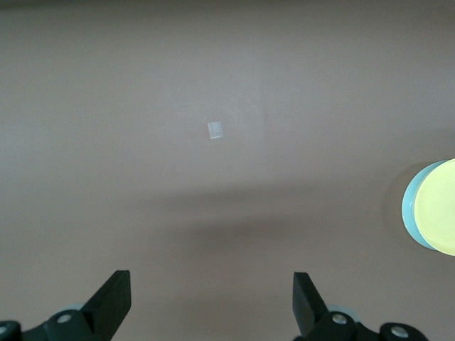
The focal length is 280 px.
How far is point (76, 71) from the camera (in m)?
0.510
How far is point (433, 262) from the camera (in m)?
0.548
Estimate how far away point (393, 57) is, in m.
0.502
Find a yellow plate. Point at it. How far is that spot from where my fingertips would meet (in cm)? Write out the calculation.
Where the fingertips would meet: at (212, 277), depth ~ 16.4 cm
Yellow plate: at (435, 197), depth ~ 51.0 cm
Forward = object depth - fingertip depth = 51.0 - 16.4 = 34.6 cm
Right of the fingertips ~ 39.5 cm
Down from the fingertips ~ -1.8 cm
Total distance = sqrt(forward**2 + right**2 + down**2) = sqrt(34.6**2 + 39.5**2 + (-1.8)**2) = 52.5 cm
